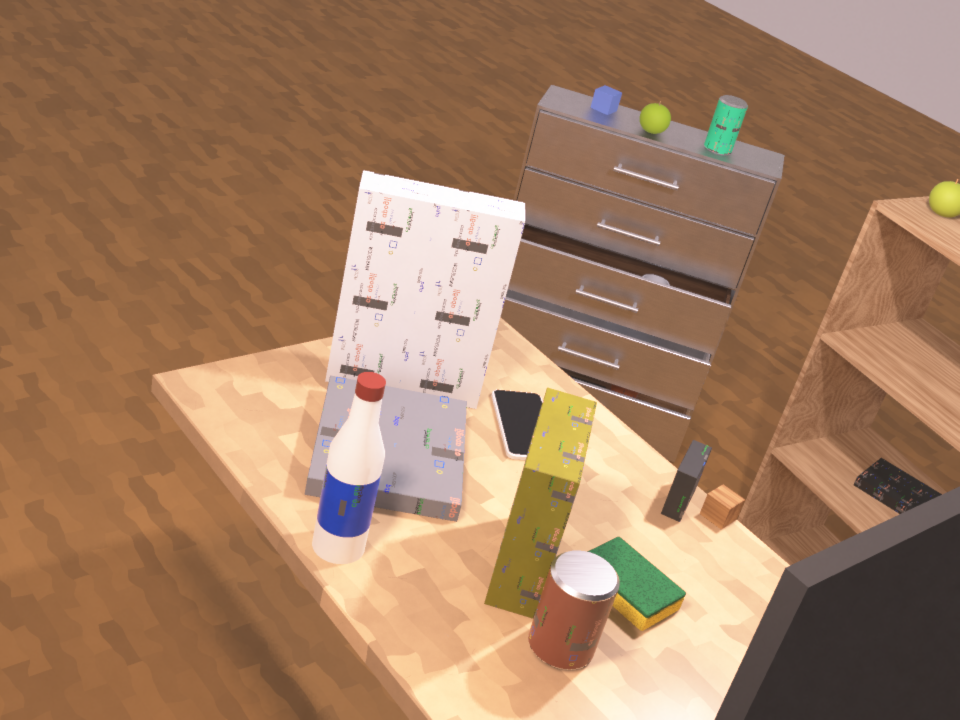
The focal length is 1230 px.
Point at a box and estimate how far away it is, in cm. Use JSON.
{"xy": [686, 480], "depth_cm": 153.6}
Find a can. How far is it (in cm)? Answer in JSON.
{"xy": [573, 609], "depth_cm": 126.2}
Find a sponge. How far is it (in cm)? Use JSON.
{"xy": [640, 585], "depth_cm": 140.9}
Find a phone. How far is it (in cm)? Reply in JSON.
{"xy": [516, 420], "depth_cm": 166.4}
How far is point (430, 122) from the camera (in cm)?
452.7
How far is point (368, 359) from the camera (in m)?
1.638
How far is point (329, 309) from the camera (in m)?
3.304
